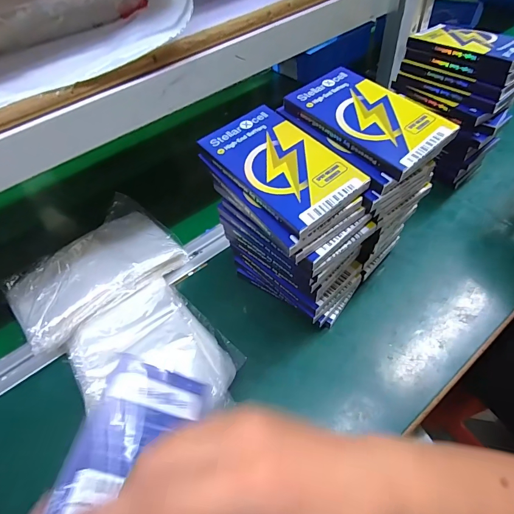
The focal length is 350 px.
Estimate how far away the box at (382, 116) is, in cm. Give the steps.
Endpoints: (311, 82), (436, 156)
Physical size ≈ 12.7 cm
Size in the image = √((436 − 311)² + (156 − 82)²) = 145 px
Distance = focal length × physical size ÷ size in the image = 350 × 12.7 ÷ 145 = 30.7 cm
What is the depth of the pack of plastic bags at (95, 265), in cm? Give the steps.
Endpoints: (16, 319), (161, 224)
Physical size ≈ 21.4 cm
Size in the image = √((161 − 16)² + (319 − 224)²) = 173 px
Distance = focal length × physical size ÷ size in the image = 350 × 21.4 ÷ 173 = 43.3 cm
